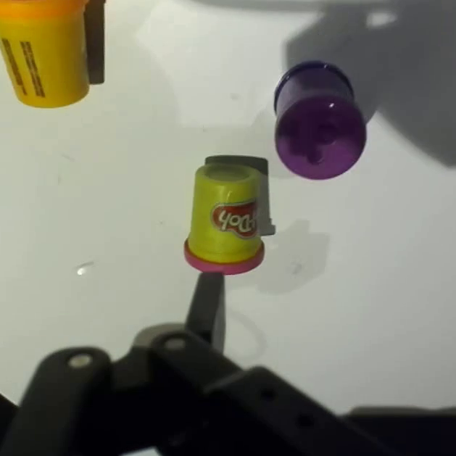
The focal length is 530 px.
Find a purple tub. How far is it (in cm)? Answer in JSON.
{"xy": [319, 125], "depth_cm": 25.3}
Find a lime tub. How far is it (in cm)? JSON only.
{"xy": [225, 219], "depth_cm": 29.3}
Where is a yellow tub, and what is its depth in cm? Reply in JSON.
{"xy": [41, 51], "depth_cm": 24.8}
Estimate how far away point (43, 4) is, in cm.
23.4
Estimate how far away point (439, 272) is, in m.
0.38
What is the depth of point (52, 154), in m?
0.33
